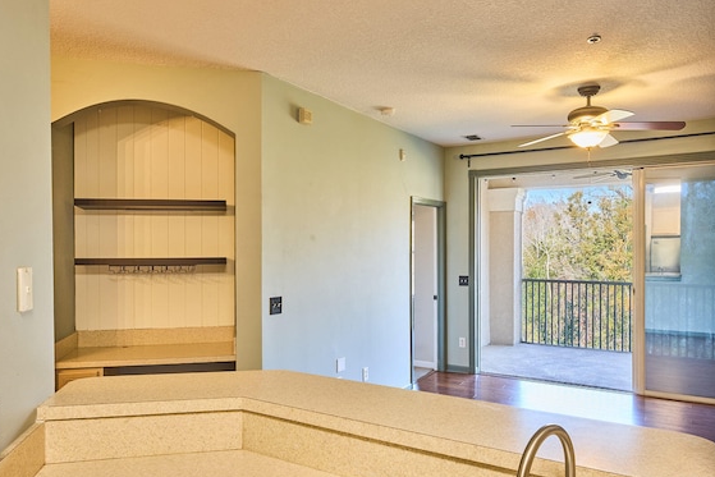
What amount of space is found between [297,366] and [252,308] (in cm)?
60

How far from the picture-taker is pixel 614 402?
4712 millimetres

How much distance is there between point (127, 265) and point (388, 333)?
242 centimetres

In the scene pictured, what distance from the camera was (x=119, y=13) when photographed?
7.93 feet

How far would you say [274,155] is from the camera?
10.9 ft

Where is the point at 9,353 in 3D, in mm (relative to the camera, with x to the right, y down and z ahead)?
(-873, 289, 1246)

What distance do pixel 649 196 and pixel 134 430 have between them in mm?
5060

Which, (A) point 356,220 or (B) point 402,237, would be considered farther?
(B) point 402,237

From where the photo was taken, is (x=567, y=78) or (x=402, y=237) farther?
(x=402, y=237)

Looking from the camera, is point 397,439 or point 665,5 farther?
point 665,5

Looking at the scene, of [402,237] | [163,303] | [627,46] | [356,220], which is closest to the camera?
[627,46]

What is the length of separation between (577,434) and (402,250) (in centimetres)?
389

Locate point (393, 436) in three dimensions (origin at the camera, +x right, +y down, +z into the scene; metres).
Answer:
(0.09, 0.49, 1.24)

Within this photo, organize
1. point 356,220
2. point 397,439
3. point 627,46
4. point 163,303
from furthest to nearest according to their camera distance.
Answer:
point 356,220 → point 163,303 → point 627,46 → point 397,439

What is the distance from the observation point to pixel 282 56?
300 centimetres

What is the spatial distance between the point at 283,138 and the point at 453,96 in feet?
4.47

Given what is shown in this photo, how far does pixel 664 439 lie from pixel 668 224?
4.40 meters

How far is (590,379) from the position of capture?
5.57 meters

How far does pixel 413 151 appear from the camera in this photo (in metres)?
5.26

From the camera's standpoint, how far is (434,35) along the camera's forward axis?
2.71m

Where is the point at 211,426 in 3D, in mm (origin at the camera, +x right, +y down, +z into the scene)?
(-428, 551, 1459)

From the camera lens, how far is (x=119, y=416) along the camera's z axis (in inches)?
55.5

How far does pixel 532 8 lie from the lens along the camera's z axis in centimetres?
240
